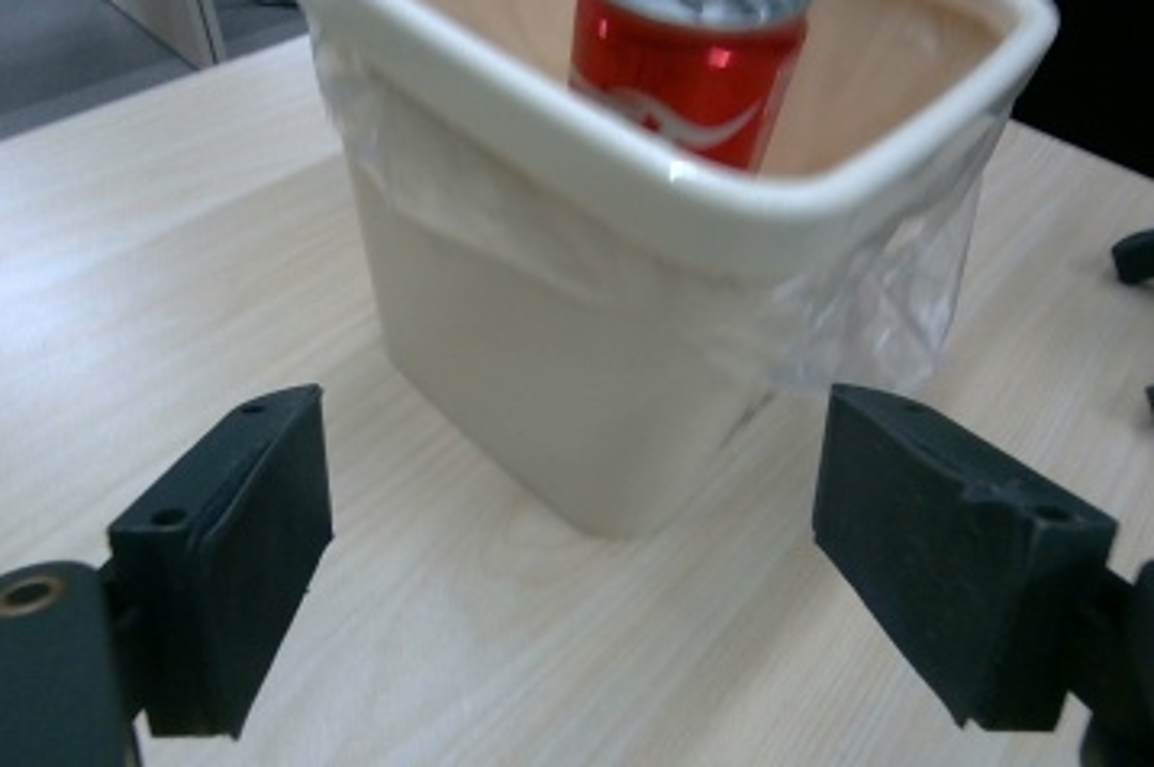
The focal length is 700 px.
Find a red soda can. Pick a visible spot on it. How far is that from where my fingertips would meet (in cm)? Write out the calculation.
Where the fingertips would meet: at (582, 427), depth ≈ 11.4 cm
Red soda can: at (684, 56), depth ≈ 15.3 cm
Forward = object depth - fingertip depth = 15.3 - 11.4 = 3.9 cm
Right of the fingertips ≈ 2.6 cm
Down from the fingertips ≈ -7.9 cm
Straight-line distance = sqrt(forward^2 + right^2 + down^2) = sqrt(3.9^2 + 2.6^2 + (-7.9)^2) = 9.2 cm
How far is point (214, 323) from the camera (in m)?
0.29
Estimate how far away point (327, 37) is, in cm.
17.4
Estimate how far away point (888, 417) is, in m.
0.09
